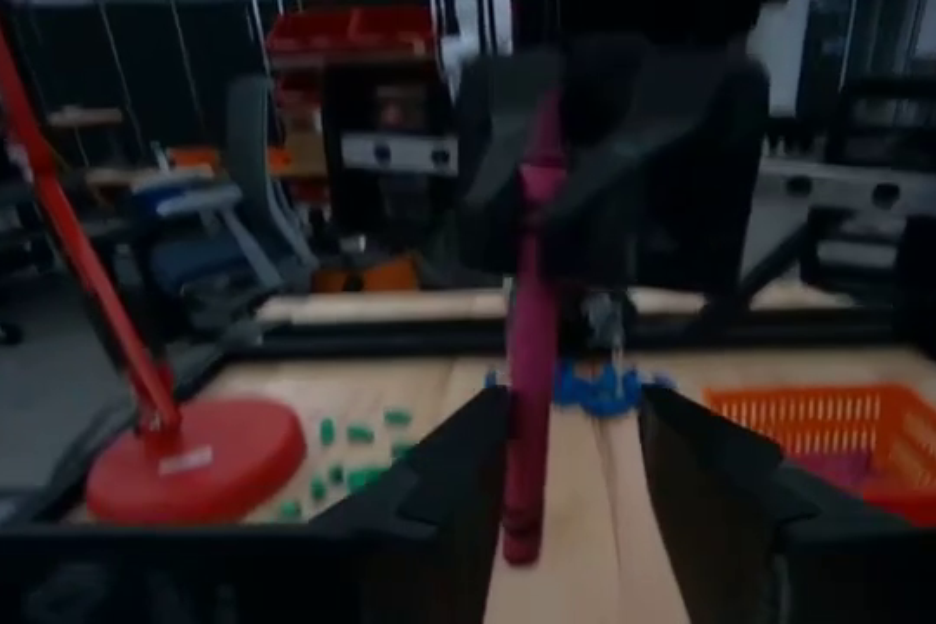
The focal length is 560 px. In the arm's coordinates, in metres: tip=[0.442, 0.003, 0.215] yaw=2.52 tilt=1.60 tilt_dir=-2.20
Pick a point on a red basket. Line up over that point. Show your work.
Red basket: at (864, 434)
Going straight down, the gripper lands at: (586, 414)
Offset right in the picture ≈ 0.229 m
Offset up in the picture ≈ 0.270 m (measured parallel to the ground, though from here the point appears below the landing spot)
Picture right, in the arm's axes = (cos(yaw), sin(yaw)) = (cos(2.52), sin(2.52)) = (-0.813, 0.582)
Picture up, in the arm's axes = (-sin(yaw), cos(yaw)) = (-0.582, -0.813)
Move = offset right × picture right + offset up × picture up = 0.229 × (-0.813, 0.582) + 0.270 × (-0.582, -0.813) = (-0.343, -0.086) m
Goal = tip + move = (0.442, 0.003) + (-0.343, -0.086) = (0.099, -0.083) m
Length of the move = √((-0.343)² + (-0.086)²) = 0.354 m
Lined up before moving (within 0.02 m)? 0.354 ≥ 0.02, so no
